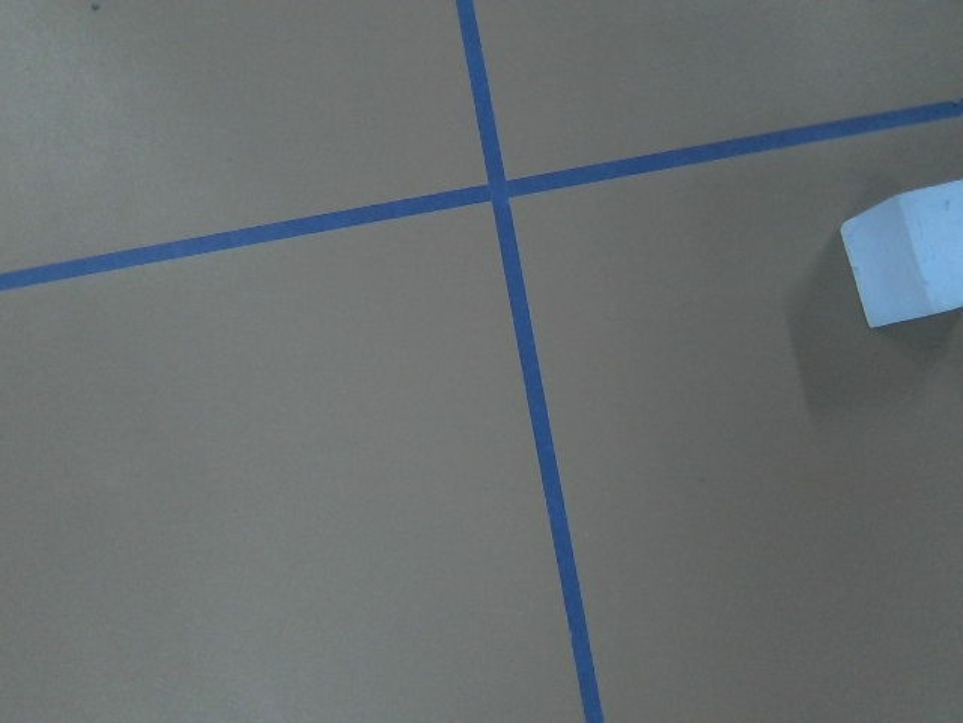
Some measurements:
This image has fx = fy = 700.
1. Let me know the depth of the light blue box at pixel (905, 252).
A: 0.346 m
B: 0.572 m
A
